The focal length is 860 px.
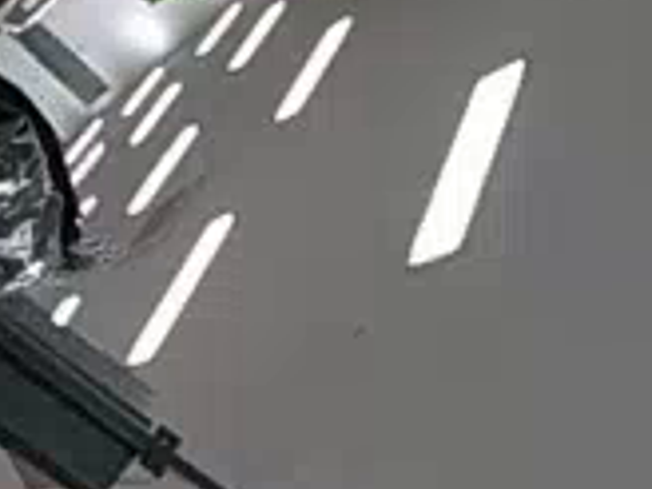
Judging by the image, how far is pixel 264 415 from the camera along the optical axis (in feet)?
12.088

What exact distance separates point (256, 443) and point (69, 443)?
5.476 ft

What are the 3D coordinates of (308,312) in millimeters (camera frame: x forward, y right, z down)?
(4057, -93, 315)

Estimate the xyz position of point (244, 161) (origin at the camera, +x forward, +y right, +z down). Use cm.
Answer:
(623.5, -60.3, -61.0)

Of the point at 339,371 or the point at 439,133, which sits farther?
the point at 439,133

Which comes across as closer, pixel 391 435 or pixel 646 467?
pixel 646 467

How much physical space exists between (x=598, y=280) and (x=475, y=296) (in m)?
0.509

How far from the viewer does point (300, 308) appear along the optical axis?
4140 mm

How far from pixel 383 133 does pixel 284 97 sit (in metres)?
1.941

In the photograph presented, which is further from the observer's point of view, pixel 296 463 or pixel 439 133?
pixel 439 133

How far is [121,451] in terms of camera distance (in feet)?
6.683

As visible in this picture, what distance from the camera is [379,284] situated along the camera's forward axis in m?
3.764

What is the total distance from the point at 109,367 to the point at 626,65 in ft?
8.141

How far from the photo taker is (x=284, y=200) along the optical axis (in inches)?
206.42

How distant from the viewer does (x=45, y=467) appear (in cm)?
197.9

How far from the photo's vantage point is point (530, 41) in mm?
4390

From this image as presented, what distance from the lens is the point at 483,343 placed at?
3.011 m

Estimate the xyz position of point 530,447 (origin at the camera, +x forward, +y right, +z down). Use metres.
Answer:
(2.529, 0.577, 0.578)

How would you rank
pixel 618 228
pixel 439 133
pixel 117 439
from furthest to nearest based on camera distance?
pixel 439 133
pixel 618 228
pixel 117 439

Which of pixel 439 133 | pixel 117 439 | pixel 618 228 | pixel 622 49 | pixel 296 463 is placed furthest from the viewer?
pixel 439 133

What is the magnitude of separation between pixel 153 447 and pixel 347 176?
9.717ft

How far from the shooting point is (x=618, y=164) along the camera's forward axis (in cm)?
316.4

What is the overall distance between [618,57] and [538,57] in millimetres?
551
